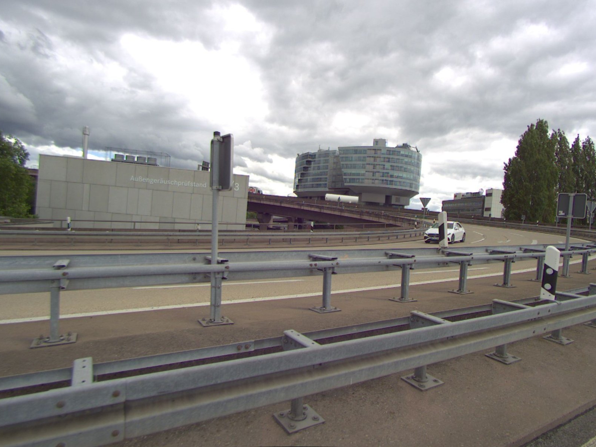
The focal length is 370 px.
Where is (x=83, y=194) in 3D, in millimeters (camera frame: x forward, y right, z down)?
(61421, -35791, -4618)

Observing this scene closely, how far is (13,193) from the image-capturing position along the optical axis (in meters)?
48.4

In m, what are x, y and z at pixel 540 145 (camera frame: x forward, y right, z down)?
(59.33, 39.23, -12.15)

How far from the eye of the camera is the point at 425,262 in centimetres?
583

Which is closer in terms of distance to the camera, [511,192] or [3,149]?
[3,149]

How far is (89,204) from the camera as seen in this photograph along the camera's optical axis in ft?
202

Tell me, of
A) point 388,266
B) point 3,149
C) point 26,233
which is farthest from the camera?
point 3,149

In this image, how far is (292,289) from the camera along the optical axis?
5.96 metres

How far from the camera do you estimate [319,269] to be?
14.3 feet

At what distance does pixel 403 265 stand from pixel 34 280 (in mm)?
4103

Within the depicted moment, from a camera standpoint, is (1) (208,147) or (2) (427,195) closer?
(1) (208,147)

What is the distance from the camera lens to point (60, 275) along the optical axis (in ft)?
9.50

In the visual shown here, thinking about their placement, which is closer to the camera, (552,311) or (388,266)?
(552,311)

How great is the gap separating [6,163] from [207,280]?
178ft

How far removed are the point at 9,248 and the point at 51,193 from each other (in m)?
56.3

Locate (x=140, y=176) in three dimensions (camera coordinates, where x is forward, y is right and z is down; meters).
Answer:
(62.68, -26.75, -7.71)

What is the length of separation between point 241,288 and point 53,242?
44.7 feet

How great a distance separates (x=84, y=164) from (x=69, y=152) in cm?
1049

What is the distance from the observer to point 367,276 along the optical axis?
7.57 m

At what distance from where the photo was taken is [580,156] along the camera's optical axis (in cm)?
6909

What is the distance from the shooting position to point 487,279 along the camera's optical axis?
6.95m

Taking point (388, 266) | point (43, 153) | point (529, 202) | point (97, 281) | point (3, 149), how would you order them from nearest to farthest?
point (97, 281), point (388, 266), point (3, 149), point (529, 202), point (43, 153)

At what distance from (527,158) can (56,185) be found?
2921 inches
